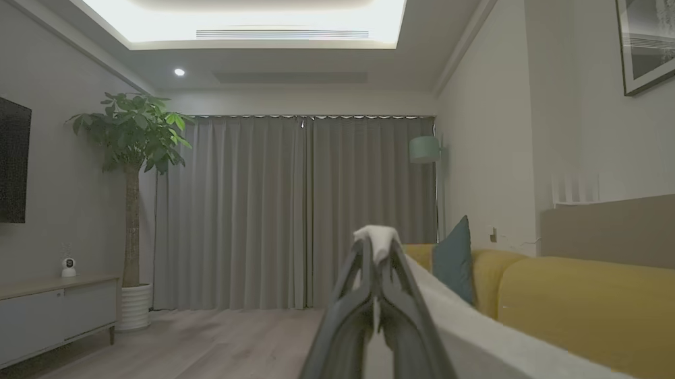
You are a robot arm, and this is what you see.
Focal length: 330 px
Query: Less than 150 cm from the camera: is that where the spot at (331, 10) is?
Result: Nope.
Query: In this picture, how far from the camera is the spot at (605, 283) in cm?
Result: 75 cm.
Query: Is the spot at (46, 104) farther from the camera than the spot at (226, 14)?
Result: Nope.
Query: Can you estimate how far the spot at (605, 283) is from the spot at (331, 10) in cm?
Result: 271 cm.
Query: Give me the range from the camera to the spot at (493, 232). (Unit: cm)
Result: 205 cm.
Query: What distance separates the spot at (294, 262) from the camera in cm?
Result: 345 cm.
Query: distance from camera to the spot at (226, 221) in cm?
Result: 361 cm.
